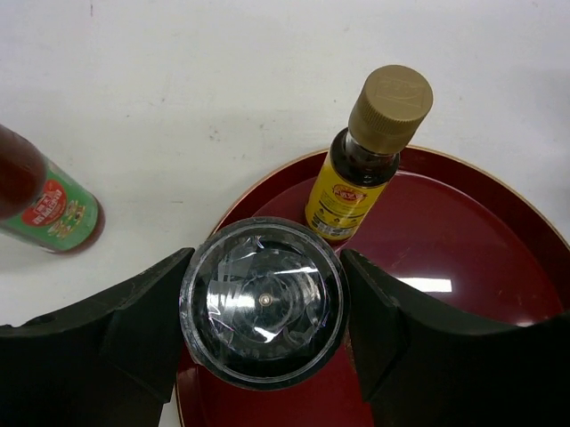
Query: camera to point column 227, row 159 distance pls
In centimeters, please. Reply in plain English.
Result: Looks like 29.6 centimeters.
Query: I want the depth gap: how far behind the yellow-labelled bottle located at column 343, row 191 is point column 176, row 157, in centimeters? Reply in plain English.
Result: By about 10.5 centimeters.
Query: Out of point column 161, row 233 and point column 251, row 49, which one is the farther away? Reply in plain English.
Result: Point column 251, row 49 sits farther back.
